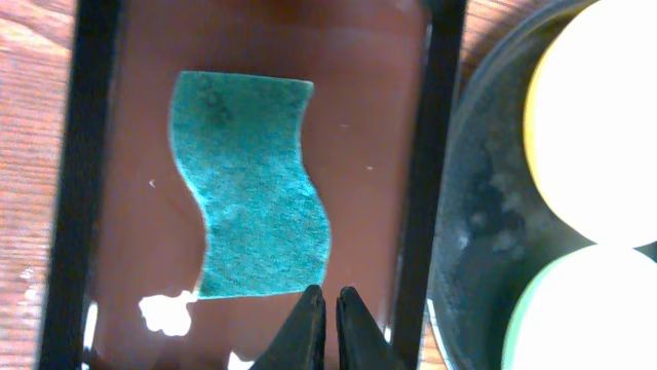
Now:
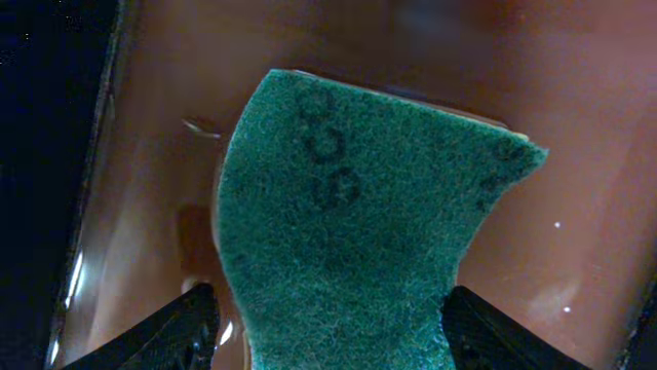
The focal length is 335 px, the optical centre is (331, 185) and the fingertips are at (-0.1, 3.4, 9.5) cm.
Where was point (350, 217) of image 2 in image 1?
[231, 129]
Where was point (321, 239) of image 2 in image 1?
[221, 142]
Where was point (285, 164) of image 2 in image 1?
[196, 111]
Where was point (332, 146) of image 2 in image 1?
[215, 99]
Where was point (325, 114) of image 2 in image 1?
[210, 86]
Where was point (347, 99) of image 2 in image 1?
[217, 78]
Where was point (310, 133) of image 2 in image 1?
[204, 95]
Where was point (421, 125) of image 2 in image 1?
[252, 83]
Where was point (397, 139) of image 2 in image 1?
[243, 91]
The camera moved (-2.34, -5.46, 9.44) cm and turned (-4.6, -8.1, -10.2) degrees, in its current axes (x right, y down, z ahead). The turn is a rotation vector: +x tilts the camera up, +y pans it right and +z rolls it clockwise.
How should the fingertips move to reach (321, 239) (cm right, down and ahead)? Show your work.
In image 1: (221, 142)
Lens distortion: small
Corrected for the turn = (221, 142) rotated by (4.6, 8.1, 10.2) degrees = (281, 102)
Parallax in y = 102 − 239 = -137 px
Pixels from centre = 102 − 185 = -83 px
Depth = (focal length × move down − pixels from centre × move ahead) / parallax = (335 × (-5.46) − (-83) × 9.44) / (-137) = (-1829.1 − (-783.52)) / (-137) = -1045.58 / (-137) = 7.6 cm
Right of the camera = (x − centre x) × depth / focal length = (321 − 331) × 7.6 / 335 = -0.2 cm
Down from the camera = (y − centre y) × depth / focal length = (239 − 185) × 7.6 / 335 = 1.2 cm
From the fingertips = (right, down, depth) − fingertips = (-0.2, 1.2, 7.6) − (-0.1, 3.4, 9.5) = (-0.1, -2.2, -1.9) cm
Between the fingers? no
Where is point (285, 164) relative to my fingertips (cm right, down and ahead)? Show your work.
In image 1: (196, 111)
Lens distortion: small
Corrected for the turn = (196, 111) rotated by (4.6, 8.1, 10.2) degrees = (263, 68)
Parallax in y = 68 − 164 = -96 px
Pixels from centre = 68 − 185 = -117 px
Depth = (focal length × move down − pixels from centre × move ahead) / parallax = (335 × (-5.46) − (-117) × 9.44) / (-96) = (-1829.1 − (-1104.48)) / (-96) = -724.62 / (-96) = 7.5 cm
Right of the camera = (x − centre x) × depth / focal length = (285 − 331) × 7.5 / 335 = -1.0 cm
Down from the camera = (y − centre y) × depth / focal length = (164 − 185) × 7.5 / 335 = -0.5 cm
From the fingertips = (right, down, depth) − fingertips = (-1.0, -0.5, 7.5) − (-0.1, 3.4, 9.5) = (-0.9, -3.9, -2.0) cm
Between the fingers? no
